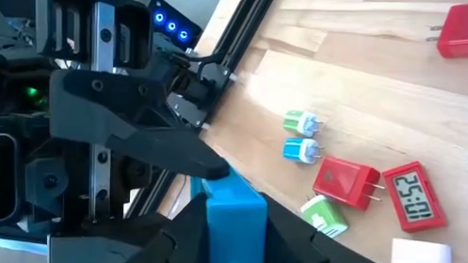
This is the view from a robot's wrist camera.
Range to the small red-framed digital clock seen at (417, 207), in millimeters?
286mm
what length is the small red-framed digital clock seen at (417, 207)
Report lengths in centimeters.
6.3cm
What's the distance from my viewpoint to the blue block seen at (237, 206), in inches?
3.2in
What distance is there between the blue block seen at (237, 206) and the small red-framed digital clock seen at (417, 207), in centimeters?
28.4cm
